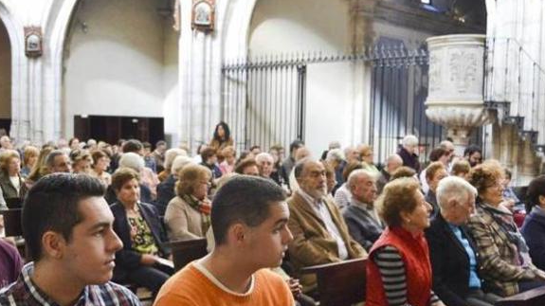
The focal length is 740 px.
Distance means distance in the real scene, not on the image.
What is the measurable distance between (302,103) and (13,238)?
8.13m

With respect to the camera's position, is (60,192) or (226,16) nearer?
(60,192)

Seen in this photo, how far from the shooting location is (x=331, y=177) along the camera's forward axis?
7.04 metres

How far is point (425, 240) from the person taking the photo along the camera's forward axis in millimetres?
4071

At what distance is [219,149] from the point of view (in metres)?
10.6

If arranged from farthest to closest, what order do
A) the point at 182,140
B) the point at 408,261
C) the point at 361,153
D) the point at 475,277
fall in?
the point at 182,140 → the point at 361,153 → the point at 475,277 → the point at 408,261

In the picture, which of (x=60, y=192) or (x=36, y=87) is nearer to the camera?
(x=60, y=192)

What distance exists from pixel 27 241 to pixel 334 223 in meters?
3.46

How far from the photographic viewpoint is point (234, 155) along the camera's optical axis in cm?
1046

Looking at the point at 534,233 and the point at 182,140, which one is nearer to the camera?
the point at 534,233

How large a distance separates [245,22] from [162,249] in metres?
9.40

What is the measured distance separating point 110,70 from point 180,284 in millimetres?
16280

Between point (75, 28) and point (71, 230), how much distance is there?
16451 mm

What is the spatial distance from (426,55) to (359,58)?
139 cm

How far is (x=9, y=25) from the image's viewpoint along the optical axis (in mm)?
17492

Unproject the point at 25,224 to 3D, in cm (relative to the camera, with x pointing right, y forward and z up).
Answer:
(-65, 192, -19)

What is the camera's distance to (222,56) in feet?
46.9

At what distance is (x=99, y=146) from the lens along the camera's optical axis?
34.6 ft

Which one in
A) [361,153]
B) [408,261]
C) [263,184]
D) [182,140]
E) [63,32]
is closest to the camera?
[263,184]

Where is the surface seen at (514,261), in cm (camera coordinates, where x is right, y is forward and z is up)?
(156, 485, -70)

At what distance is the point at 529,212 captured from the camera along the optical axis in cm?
586

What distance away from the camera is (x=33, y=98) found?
17.2 m

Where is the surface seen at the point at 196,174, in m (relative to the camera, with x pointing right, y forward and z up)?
(-0.57, 5.53, -0.16)
